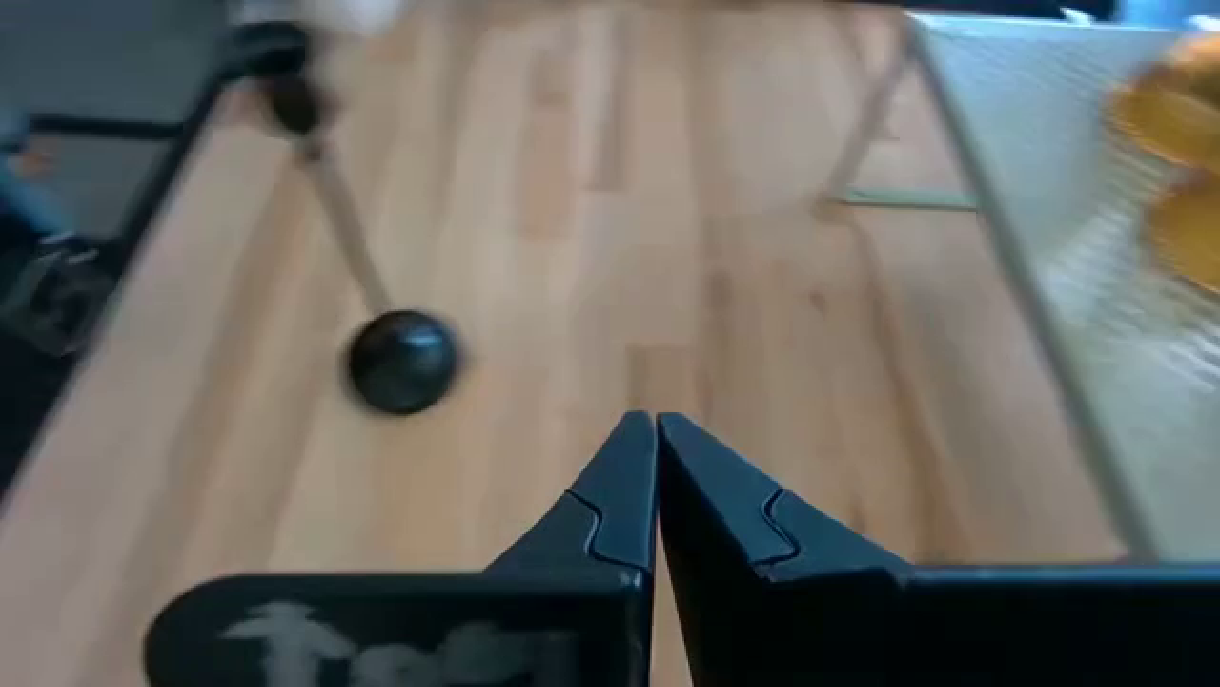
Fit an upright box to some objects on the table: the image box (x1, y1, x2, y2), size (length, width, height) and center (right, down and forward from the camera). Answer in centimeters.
black ladle: [233, 21, 461, 414], [20.1, 5.9, 20.3], [-15.3, -8.8, 31.0] cm

